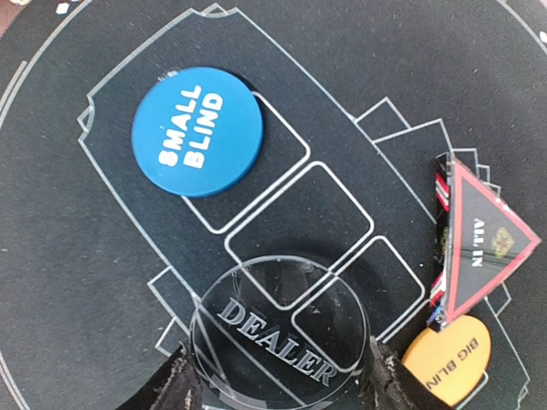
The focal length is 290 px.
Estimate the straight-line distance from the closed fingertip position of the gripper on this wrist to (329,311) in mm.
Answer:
24

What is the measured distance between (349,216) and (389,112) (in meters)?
0.044

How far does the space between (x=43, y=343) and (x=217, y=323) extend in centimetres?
9.5

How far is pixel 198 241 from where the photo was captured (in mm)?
99

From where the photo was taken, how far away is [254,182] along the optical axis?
10.1 cm

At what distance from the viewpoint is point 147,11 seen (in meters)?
0.103

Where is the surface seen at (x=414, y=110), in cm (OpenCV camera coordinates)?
(5.5, -3.7, 10.4)

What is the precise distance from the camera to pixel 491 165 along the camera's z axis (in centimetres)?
10.4

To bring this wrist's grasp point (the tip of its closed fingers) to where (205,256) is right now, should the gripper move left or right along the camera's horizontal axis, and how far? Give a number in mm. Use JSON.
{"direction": "left", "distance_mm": 27}

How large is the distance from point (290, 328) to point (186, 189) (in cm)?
6.0

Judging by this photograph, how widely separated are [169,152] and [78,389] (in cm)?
12.1

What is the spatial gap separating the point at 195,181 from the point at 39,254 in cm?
8.3

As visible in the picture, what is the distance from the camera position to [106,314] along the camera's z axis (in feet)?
0.319

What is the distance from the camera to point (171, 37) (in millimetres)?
102

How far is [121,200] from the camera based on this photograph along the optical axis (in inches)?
3.91

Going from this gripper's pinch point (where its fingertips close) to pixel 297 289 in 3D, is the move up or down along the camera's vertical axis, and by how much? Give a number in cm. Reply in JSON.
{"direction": "up", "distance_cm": 2.5}

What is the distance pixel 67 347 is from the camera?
0.096 meters

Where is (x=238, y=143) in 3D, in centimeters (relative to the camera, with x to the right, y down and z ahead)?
(-1.3, -2.1, 9.8)

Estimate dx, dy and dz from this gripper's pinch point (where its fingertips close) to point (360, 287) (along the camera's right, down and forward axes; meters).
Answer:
(0.029, -0.024, 0.008)

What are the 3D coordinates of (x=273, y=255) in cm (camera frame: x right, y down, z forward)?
(-0.2, 1.8, 9.9)

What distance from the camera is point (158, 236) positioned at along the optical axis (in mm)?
99

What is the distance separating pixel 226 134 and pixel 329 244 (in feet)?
0.173
